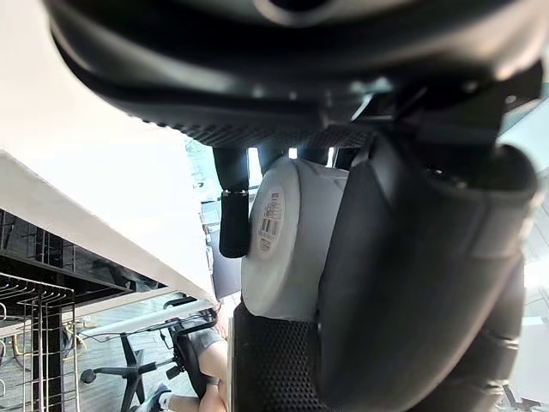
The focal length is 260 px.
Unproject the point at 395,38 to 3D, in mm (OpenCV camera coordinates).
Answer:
(16, -27, 37)

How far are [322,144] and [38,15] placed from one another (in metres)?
0.269

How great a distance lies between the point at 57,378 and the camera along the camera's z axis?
474 millimetres

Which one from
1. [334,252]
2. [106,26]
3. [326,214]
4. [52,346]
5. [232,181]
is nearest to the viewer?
[106,26]

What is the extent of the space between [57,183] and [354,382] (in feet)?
0.686

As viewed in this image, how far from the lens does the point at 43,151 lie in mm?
160

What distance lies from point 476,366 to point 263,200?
90 millimetres

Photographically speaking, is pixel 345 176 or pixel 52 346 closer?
pixel 345 176

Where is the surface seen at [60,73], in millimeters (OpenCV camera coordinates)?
(-187, -119, 204)

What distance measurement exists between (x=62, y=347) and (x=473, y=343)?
2.316 feet

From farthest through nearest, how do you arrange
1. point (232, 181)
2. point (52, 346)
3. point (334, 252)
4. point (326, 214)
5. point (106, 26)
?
point (52, 346) > point (232, 181) > point (326, 214) > point (334, 252) > point (106, 26)

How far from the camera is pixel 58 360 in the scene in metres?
0.488

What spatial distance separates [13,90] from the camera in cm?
14.3

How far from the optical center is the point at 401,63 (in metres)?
0.040

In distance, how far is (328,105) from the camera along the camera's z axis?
4.7 cm

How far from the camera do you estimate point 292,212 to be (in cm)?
8.7

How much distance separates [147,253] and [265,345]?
0.735 feet

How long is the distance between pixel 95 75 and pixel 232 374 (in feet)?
0.480

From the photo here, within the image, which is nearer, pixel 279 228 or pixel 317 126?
pixel 317 126

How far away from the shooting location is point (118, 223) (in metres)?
0.241

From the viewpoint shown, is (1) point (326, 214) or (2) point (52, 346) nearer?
(1) point (326, 214)

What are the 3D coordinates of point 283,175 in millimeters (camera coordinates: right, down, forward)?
(-2, -17, 100)

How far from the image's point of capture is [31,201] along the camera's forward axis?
16.2 centimetres
